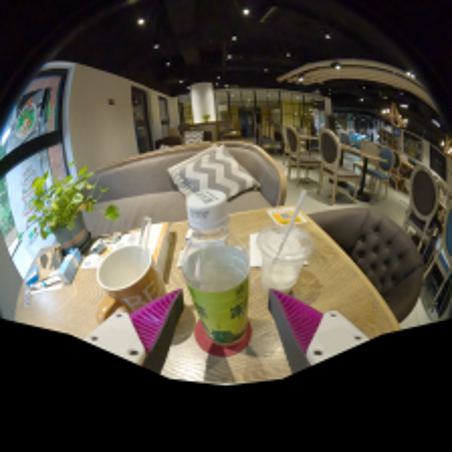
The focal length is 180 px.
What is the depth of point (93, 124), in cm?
139.9
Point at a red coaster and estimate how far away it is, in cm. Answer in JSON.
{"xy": [200, 335], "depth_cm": 23.5}
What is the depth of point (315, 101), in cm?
450.3
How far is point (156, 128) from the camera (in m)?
3.751
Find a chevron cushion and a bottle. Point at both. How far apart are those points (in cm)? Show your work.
Chevron cushion: at (214, 168), depth ≈ 112.5 cm
Bottle: at (214, 267), depth ≈ 12.5 cm
Difference in the image plane ≈ 41.1 cm
Depth difference = 112.5 - 12.5 = 100.0 cm
Distance = √(difference in the image plane² + depth difference²) = √(41.1² + 100.0²) = 108.1 cm
